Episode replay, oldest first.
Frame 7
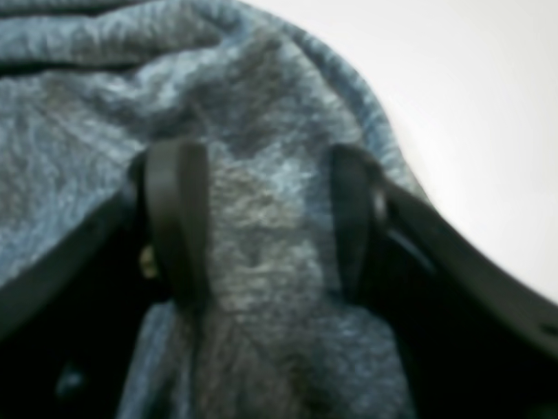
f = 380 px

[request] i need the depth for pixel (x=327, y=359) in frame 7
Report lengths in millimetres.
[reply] approximately 102 millimeters
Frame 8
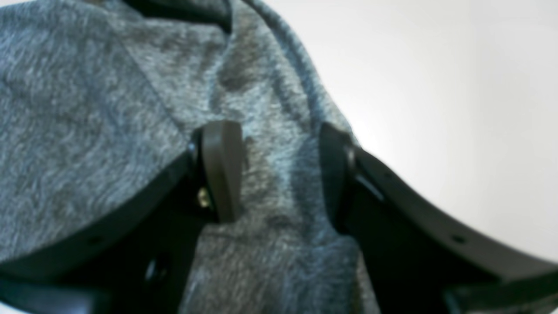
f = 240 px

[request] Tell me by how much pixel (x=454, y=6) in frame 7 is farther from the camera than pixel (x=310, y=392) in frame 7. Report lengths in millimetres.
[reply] approximately 28 millimeters
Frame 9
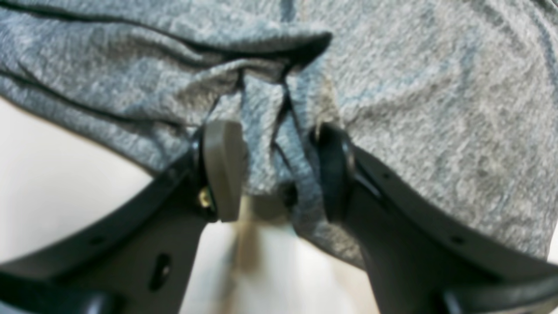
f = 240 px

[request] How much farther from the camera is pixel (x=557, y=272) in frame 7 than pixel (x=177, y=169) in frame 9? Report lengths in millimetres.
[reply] 34 millimeters
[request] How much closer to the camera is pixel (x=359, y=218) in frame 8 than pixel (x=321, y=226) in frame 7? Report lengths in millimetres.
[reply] 25 millimeters
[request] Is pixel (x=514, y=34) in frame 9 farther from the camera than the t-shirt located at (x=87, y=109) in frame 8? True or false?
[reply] true
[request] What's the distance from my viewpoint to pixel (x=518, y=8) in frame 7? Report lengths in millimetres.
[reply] approximately 131 millimeters
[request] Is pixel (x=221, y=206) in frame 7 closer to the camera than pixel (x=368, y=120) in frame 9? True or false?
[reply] true
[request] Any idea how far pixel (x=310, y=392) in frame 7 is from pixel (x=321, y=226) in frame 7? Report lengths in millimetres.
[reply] approximately 45 millimeters
